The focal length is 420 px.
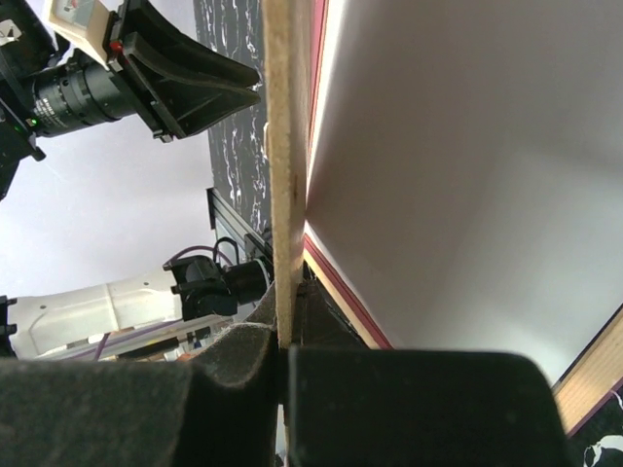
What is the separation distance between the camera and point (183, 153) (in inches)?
32.46

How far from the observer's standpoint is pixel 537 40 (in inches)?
8.35

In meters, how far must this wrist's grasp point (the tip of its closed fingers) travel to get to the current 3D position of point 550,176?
0.16

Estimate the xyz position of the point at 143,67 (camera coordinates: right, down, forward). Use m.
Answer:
(-0.131, -0.129, 0.330)

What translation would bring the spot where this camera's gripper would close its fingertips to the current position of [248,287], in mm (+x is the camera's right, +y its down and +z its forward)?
(-86, 60, 473)

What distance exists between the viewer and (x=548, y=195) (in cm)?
22.5

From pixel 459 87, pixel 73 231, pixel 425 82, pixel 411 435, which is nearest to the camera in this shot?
pixel 411 435

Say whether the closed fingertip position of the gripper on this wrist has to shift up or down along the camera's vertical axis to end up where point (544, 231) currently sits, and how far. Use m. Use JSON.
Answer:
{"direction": "up", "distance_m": 0.021}

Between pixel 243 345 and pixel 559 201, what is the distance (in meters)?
0.20

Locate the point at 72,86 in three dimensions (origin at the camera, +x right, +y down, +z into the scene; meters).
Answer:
(-0.199, -0.123, 0.352)

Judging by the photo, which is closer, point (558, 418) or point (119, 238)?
point (558, 418)

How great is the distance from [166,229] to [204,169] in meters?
0.15

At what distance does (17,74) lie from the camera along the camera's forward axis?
1.128ft

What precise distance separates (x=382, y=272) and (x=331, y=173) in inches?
4.52

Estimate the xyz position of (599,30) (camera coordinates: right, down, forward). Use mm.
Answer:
(129, -91, 187)

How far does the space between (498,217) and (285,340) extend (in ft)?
0.68

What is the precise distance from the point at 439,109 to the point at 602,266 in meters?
0.14

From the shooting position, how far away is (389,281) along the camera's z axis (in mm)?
370

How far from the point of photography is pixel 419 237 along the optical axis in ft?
1.07

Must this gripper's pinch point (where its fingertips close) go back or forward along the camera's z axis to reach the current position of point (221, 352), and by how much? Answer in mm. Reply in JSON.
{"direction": "back", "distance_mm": 68}

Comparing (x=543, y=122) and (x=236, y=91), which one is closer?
(x=543, y=122)

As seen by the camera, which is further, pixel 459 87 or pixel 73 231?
pixel 73 231

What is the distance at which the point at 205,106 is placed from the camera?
39.0 centimetres

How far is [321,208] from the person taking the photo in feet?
1.52

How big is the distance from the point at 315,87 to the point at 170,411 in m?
0.41

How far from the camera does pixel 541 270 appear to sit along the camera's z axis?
0.24 metres

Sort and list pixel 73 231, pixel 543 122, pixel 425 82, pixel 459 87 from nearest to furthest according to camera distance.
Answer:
1. pixel 543 122
2. pixel 459 87
3. pixel 425 82
4. pixel 73 231
